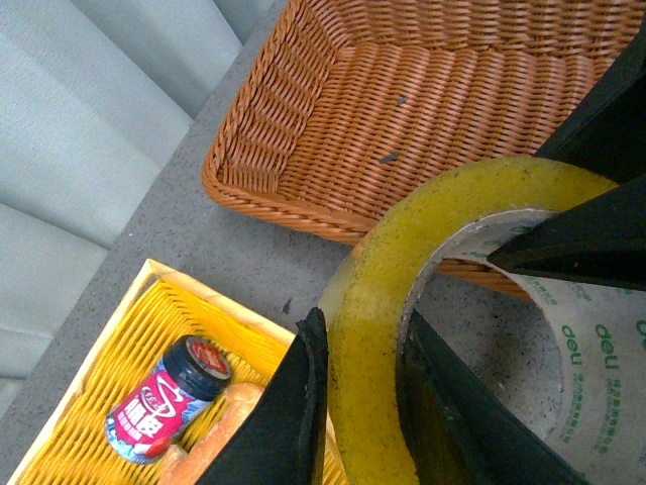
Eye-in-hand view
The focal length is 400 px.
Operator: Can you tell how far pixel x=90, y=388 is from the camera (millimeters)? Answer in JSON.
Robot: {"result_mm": 284}
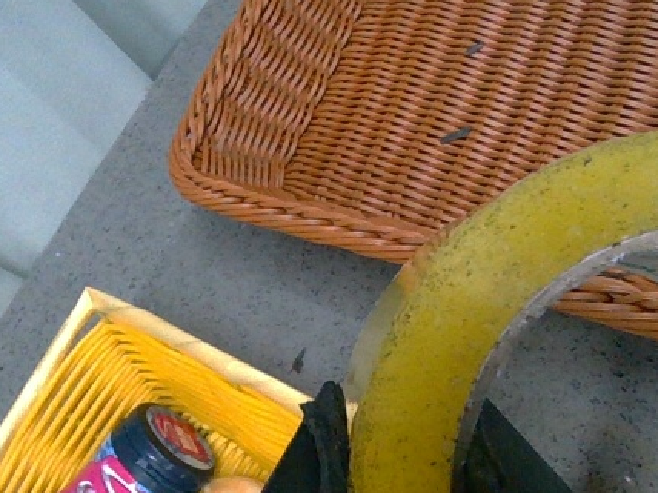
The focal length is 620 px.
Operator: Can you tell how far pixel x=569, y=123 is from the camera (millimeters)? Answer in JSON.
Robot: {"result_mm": 302}
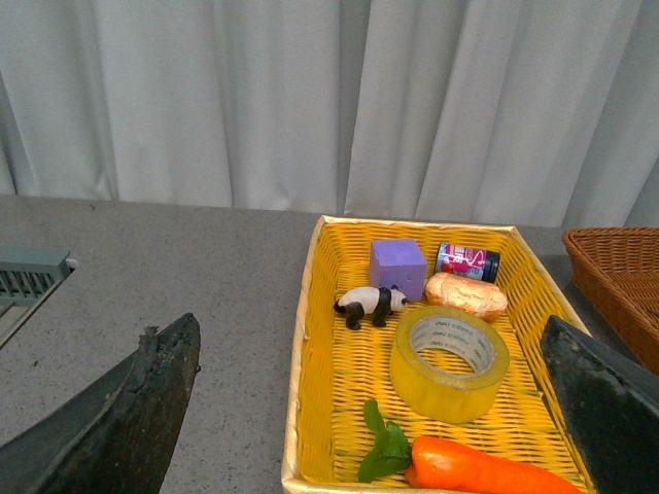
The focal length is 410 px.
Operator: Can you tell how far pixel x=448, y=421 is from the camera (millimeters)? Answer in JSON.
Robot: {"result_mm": 385}
